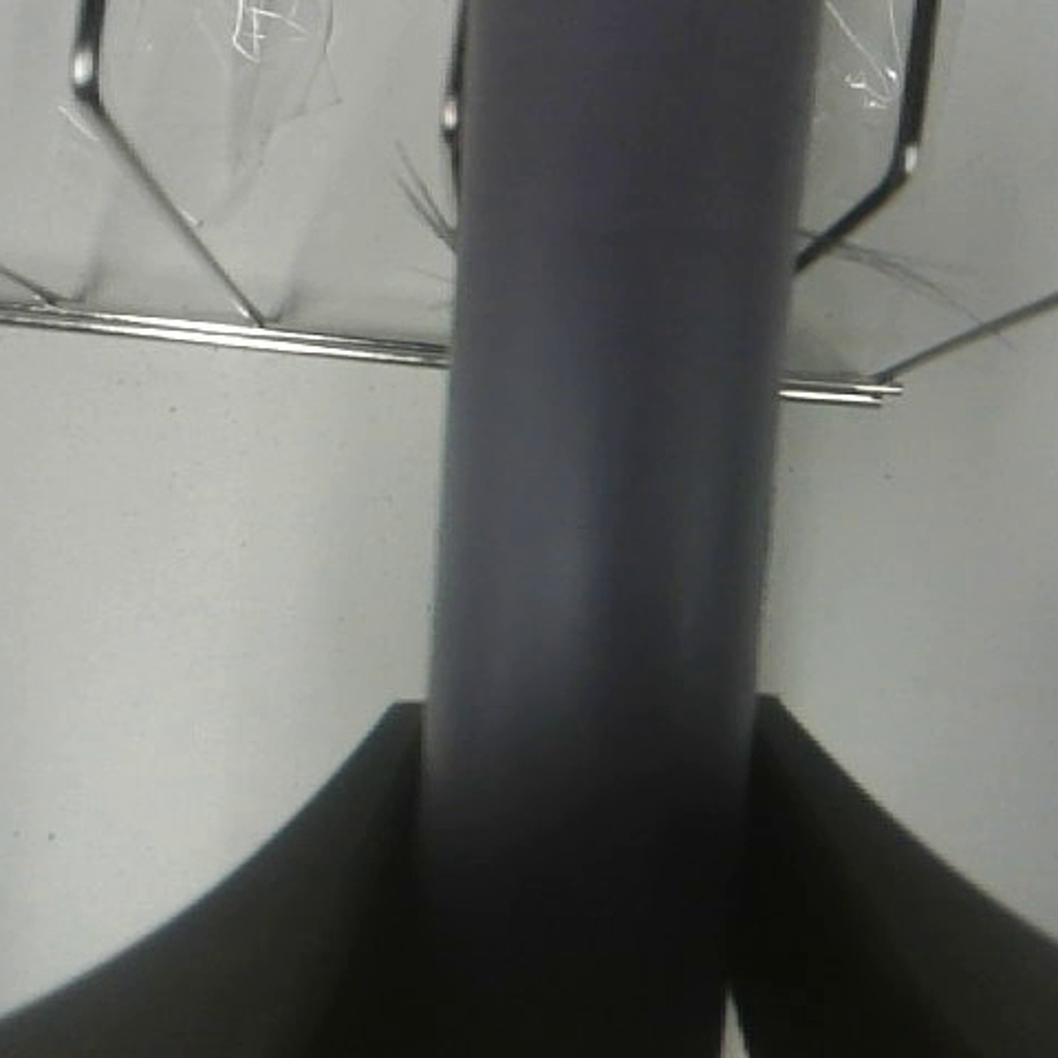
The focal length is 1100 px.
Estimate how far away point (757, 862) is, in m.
0.101
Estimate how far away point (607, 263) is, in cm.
10.2
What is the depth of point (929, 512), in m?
0.213
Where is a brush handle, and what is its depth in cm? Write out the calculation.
Pixel: (611, 441)
Opposite edges: (442, 517), (766, 536)
Size in the image = sqrt((766 - 442)^2 + (536 - 517)^2) = 325 px
Real size ≈ 3.3 cm
Distance from the camera = focal length * real size / size in the image = 1100 * 3.3 / 325 = 11.2 cm
